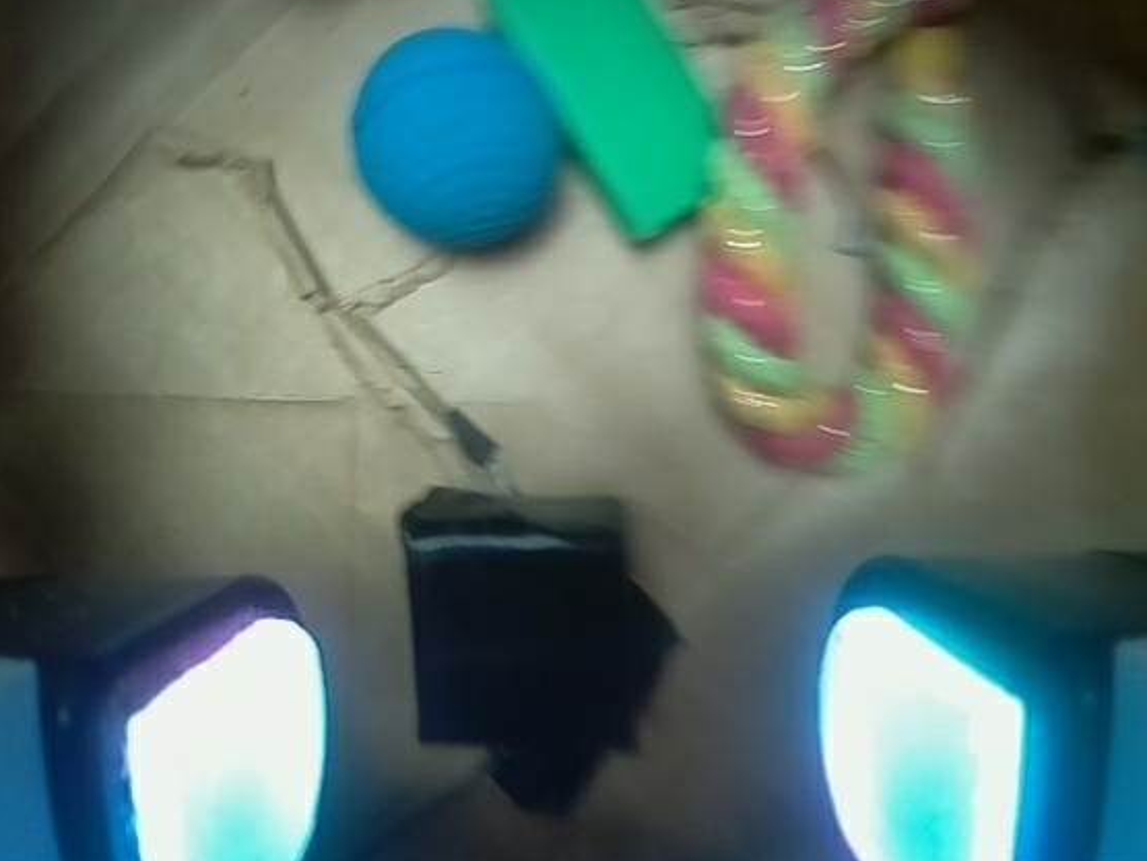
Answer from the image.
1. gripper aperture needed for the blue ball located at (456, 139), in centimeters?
~3.9 centimeters
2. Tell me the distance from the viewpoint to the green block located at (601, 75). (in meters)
~0.140 meters
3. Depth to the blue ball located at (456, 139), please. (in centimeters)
~12.6 centimeters
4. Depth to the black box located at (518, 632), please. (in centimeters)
~13.7 centimeters
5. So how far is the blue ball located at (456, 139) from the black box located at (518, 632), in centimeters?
~9.7 centimeters
